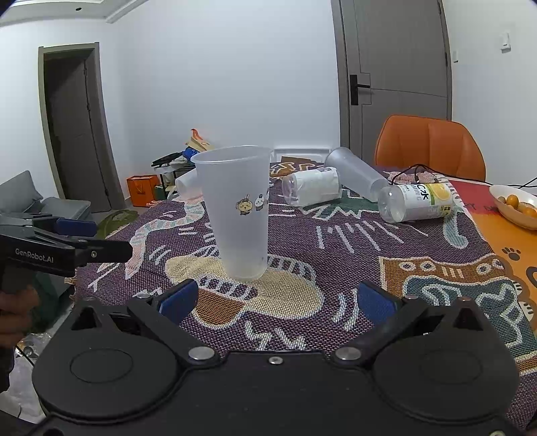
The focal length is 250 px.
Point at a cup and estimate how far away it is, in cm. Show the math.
Pixel: (356, 178)
Opposite edges: (345, 187), (365, 162)
Size in the image = √((365 - 345)² + (187 - 162)²) = 32 px
Physical size ≈ 6.8 cm
Depth = focal length · physical size / size in the image = 250 · 6.8 / 32 = 53.1 cm
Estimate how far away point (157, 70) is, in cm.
184.4
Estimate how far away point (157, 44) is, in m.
1.716
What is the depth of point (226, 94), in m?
1.850
